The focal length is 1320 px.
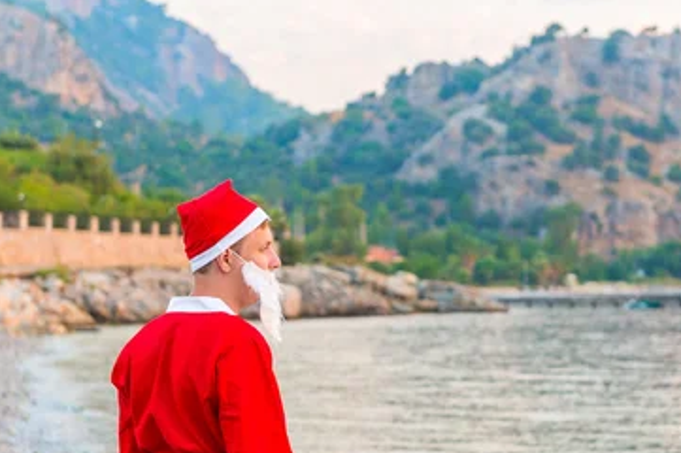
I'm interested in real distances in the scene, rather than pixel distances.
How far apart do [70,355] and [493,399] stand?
16530mm

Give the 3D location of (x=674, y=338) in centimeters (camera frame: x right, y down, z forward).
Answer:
(1616, 543, 6268)

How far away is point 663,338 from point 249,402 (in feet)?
200

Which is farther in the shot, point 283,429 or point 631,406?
point 631,406

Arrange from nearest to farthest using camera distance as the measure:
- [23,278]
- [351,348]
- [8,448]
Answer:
[8,448], [351,348], [23,278]

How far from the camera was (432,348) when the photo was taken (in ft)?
174

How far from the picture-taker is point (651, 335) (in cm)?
6673

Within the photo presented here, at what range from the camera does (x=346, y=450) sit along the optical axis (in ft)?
63.9

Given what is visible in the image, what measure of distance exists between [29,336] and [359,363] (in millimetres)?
15448

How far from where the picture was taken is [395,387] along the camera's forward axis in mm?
31747

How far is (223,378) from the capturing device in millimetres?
3856

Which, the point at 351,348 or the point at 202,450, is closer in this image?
the point at 202,450

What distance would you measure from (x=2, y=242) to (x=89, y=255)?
899 centimetres

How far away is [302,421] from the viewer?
78.7 ft

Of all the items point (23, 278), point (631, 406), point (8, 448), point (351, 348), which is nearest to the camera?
point (8, 448)

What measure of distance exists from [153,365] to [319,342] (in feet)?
177

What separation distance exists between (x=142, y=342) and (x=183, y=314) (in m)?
0.16

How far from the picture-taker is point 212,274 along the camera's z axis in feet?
13.9

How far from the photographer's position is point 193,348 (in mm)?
3986

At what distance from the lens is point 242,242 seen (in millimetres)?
4266

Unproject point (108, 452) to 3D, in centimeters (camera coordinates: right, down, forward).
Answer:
(-319, 311, 1828)

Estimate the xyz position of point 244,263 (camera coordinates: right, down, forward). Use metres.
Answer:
(-0.31, 0.12, 4.25)

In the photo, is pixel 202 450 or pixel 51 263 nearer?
pixel 202 450
